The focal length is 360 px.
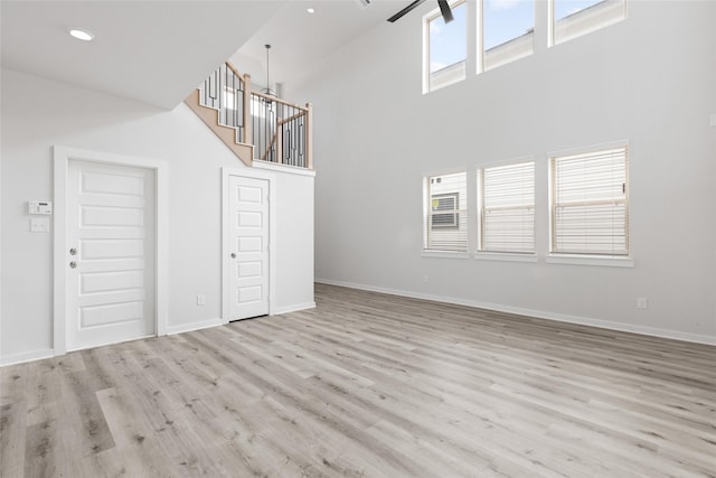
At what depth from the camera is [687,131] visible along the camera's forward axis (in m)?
4.02

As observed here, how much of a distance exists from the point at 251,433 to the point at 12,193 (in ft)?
10.7

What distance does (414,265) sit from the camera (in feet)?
22.5

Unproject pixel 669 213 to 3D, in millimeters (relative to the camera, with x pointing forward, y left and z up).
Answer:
(4129, -3594, 297)

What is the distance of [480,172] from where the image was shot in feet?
19.5

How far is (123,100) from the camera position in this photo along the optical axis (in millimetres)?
3961

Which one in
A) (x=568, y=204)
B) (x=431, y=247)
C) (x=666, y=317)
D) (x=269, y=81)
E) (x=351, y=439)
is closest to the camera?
(x=351, y=439)

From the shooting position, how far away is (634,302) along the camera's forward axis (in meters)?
4.36

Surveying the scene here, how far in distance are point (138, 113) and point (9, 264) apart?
1.97 m

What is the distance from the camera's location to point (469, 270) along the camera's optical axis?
6004 millimetres

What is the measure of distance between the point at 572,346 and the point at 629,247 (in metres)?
1.64

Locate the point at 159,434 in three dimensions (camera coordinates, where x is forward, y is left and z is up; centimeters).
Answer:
(212, 118, -116)

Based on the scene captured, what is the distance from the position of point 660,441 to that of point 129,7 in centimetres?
421

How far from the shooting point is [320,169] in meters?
9.13

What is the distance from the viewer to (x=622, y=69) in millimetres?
4453

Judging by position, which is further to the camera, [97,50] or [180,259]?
[180,259]

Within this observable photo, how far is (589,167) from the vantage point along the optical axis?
480cm

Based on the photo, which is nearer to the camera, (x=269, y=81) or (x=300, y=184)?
(x=300, y=184)

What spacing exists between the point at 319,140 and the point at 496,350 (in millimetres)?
7001

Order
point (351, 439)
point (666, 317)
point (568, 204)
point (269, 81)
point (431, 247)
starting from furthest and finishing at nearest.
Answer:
1. point (269, 81)
2. point (431, 247)
3. point (568, 204)
4. point (666, 317)
5. point (351, 439)

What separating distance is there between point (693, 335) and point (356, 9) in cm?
736

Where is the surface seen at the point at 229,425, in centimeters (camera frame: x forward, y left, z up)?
(222, 79, -116)

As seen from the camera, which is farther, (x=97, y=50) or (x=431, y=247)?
(x=431, y=247)
